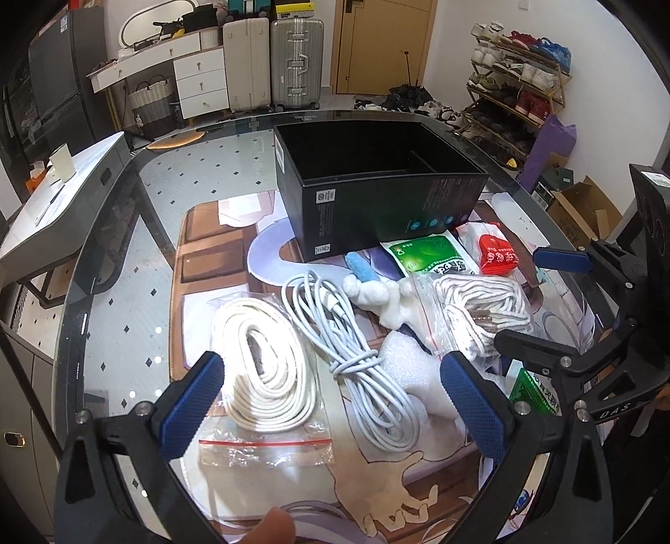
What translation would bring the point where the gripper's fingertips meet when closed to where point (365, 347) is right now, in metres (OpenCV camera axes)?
(0.018, 0.005, 0.010)

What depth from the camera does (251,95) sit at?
1.359m

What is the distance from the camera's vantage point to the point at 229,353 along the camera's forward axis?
0.453ft

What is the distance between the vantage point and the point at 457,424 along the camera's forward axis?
5.49 inches

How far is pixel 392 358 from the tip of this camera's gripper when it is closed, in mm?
40

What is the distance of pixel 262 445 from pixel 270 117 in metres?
0.520

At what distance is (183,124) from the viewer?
1.375 meters

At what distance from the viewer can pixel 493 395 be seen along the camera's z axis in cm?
7.0

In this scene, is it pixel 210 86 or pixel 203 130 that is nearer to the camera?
pixel 203 130

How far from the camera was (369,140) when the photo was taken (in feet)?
0.844

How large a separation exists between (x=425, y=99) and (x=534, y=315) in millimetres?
2290

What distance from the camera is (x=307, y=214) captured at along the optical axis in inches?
6.64

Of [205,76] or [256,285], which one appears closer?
[256,285]

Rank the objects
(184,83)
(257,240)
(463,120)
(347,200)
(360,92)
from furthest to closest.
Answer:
1. (360,92)
2. (463,120)
3. (184,83)
4. (257,240)
5. (347,200)

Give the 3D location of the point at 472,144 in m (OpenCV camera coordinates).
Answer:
(0.296, -0.284, 0.436)

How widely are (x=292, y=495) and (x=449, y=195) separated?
0.252 m

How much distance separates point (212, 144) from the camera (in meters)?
0.394

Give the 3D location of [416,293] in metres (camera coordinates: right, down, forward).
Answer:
(0.056, 0.010, 0.167)

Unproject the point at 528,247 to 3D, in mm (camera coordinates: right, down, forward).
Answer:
(242, -37, 251)

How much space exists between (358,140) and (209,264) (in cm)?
19.9

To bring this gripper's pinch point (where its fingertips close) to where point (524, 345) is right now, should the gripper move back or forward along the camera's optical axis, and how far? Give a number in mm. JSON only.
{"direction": "back", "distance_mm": 20}

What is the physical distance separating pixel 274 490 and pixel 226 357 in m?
0.088

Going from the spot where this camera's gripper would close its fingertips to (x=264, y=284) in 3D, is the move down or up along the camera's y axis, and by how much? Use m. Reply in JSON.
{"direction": "up", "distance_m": 0.030}

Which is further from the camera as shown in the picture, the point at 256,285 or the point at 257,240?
the point at 257,240

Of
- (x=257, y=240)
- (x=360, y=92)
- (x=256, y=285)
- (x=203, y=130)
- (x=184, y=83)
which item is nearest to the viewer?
(x=256, y=285)

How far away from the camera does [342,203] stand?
17.1cm

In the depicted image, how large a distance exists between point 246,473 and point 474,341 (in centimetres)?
16.2
